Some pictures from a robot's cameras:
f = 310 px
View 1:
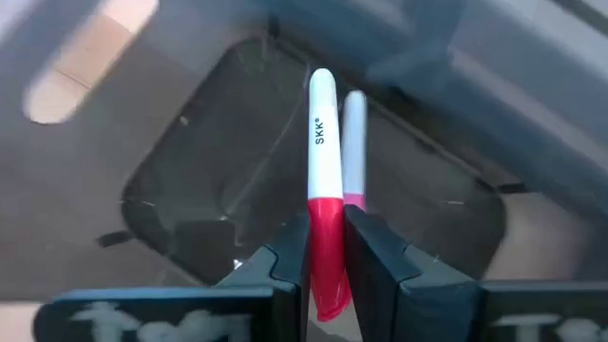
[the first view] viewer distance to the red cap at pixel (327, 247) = 0.100 m.
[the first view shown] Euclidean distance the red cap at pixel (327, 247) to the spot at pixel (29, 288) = 0.149 m.
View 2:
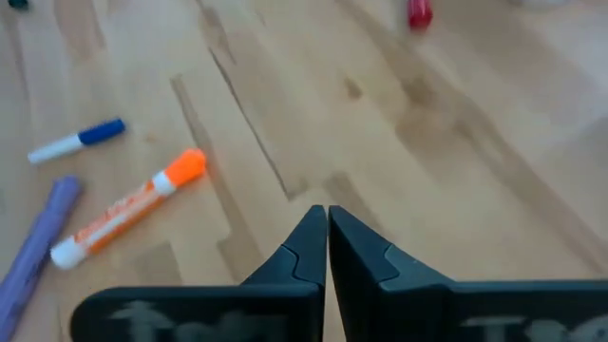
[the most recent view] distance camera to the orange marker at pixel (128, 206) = 0.217 m.
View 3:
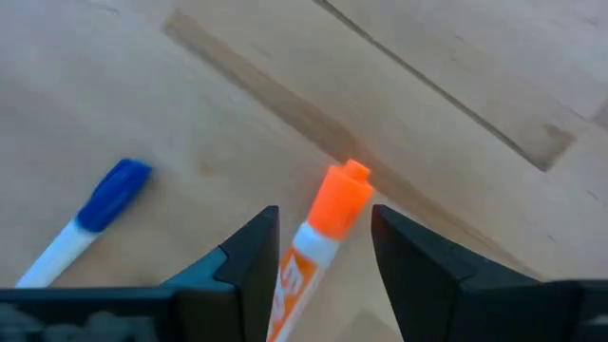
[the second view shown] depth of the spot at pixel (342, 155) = 0.220 m.
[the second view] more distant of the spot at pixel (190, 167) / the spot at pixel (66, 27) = The spot at pixel (66, 27).
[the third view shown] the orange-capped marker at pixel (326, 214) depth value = 0.114 m.
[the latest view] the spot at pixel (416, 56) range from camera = 0.117 m.
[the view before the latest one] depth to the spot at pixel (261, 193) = 0.220 m.
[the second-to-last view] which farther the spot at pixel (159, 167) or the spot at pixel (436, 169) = The spot at pixel (159, 167).
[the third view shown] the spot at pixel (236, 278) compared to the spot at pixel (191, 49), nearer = The spot at pixel (236, 278).
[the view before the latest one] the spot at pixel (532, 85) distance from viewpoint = 0.215 m.
